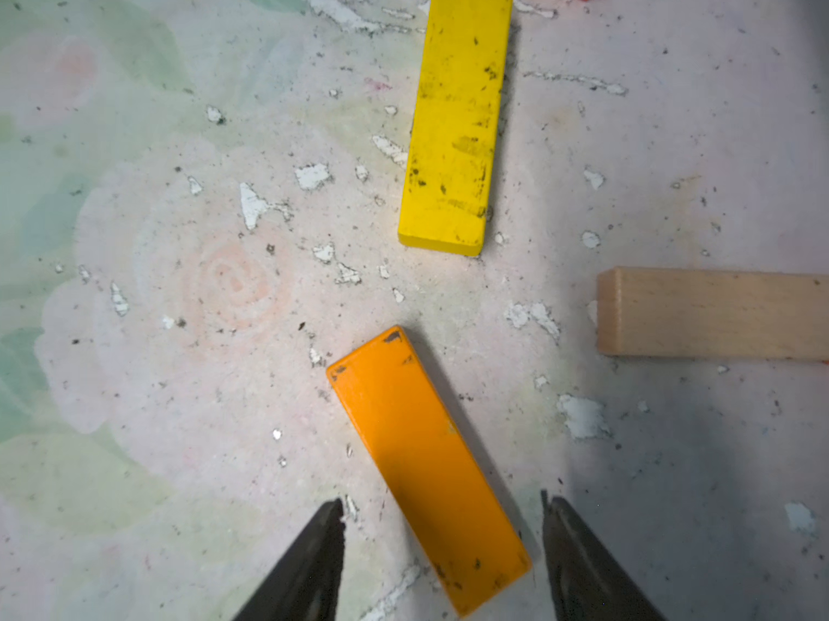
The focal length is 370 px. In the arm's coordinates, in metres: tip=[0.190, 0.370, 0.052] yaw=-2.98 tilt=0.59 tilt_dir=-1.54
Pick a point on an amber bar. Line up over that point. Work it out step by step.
Amber bar: pixel (415, 454)
Spot straight below the gripper: (429, 482)
Offset right in the picture ~ -0.005 m
Offset up in the picture ~ 0.009 m
Picture right, in the arm's axes = (cos(yaw), sin(yaw)) = (cos(-2.98), sin(-2.98)) = (-0.987, -0.161)
Picture up, in the arm's axes = (-sin(yaw), cos(yaw)) = (0.161, -0.987)
Move = offset right * picture right + offset up * picture up = -0.005 * (-0.987, -0.161) + 0.009 * (0.161, -0.987) = (0.006, -0.008) m
Target = tip + move = (0.190, 0.370) + (0.006, -0.008) = (0.196, 0.362) m
Length of the move = sqrt(0.006**2 + (-0.008)**2) = 0.010 m
Already lined up (within 0.02 m)? 0.010 < 0.02, so yes
